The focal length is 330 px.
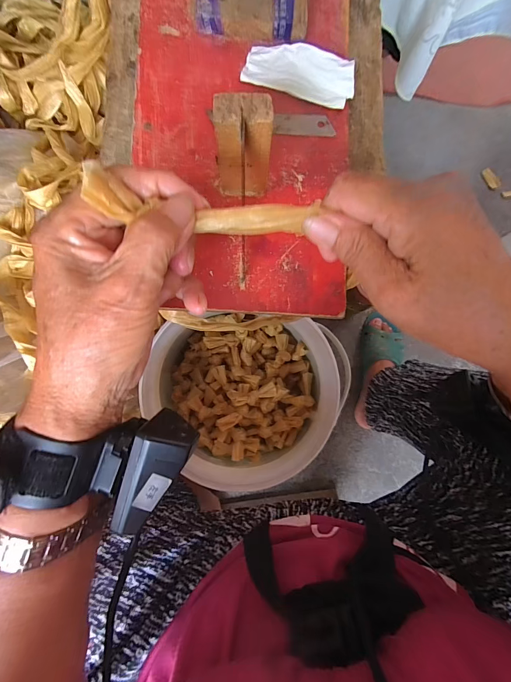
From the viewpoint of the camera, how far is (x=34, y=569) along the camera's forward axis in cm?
16.4

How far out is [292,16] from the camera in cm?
24.6

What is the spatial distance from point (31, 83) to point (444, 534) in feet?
3.115

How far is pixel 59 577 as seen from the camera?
0.174m

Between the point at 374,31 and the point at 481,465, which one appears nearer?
the point at 374,31

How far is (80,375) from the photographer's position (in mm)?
147

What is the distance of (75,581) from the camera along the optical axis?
0.184 meters

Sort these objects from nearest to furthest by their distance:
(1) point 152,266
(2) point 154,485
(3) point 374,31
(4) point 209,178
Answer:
1. (1) point 152,266
2. (2) point 154,485
3. (4) point 209,178
4. (3) point 374,31

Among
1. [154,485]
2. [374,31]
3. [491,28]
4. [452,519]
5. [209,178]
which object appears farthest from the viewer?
[491,28]

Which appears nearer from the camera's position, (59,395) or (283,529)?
(59,395)

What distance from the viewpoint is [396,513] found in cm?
34.4

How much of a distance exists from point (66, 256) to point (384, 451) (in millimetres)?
693

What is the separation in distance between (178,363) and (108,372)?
42.3 centimetres

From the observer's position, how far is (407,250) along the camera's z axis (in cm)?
14.7

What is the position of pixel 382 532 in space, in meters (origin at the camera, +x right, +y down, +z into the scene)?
(0.111, 0.168, 0.287)

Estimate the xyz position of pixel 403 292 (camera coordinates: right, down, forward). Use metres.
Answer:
(0.068, -0.022, 0.150)

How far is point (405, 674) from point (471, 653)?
40 mm

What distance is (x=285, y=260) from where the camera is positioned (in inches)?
9.88

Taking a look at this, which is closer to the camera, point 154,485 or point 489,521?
point 154,485

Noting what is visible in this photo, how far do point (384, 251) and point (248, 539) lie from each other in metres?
0.256

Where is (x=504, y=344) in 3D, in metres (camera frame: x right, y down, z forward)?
(0.113, 0.002, 0.149)

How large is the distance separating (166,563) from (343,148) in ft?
1.368

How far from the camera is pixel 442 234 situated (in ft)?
0.448
